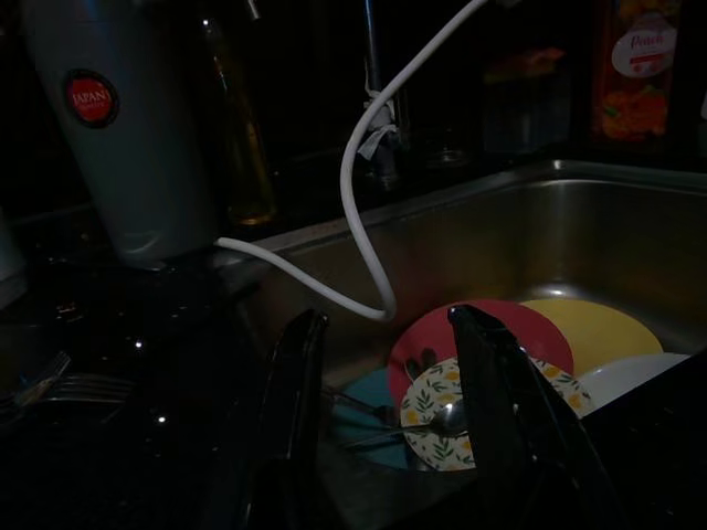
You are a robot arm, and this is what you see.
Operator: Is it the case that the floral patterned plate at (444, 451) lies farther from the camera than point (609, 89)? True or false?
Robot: False
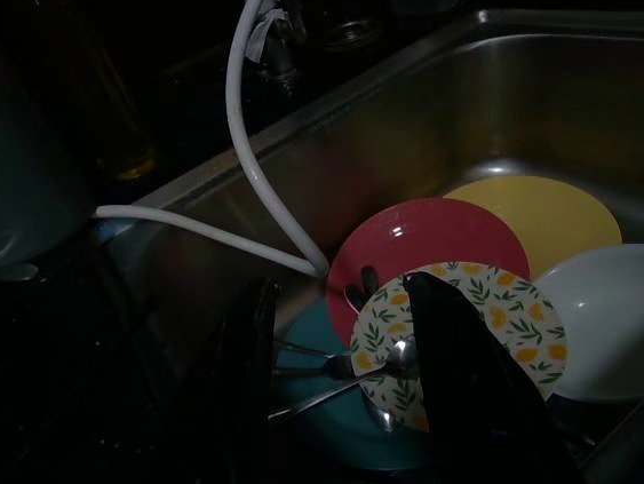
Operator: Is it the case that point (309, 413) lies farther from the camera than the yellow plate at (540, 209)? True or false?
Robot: False
